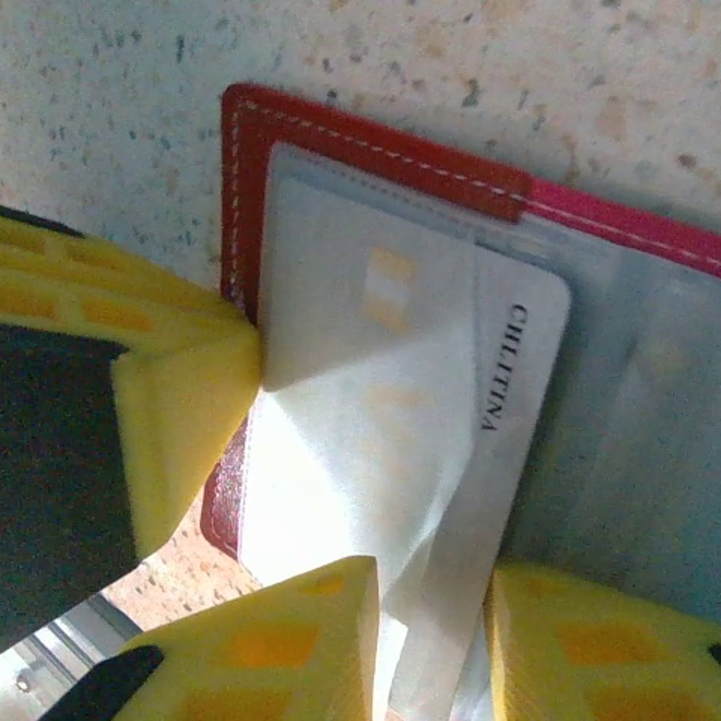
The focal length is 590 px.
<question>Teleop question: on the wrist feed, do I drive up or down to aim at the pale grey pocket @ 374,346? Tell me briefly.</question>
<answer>Looks like up.</answer>
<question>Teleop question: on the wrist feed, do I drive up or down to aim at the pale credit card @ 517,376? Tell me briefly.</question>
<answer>Looks like up.</answer>
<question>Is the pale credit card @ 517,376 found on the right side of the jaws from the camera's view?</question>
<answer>yes</answer>
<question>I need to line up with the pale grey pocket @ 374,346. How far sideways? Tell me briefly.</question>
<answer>Close to 0.9 centimeters left.</answer>
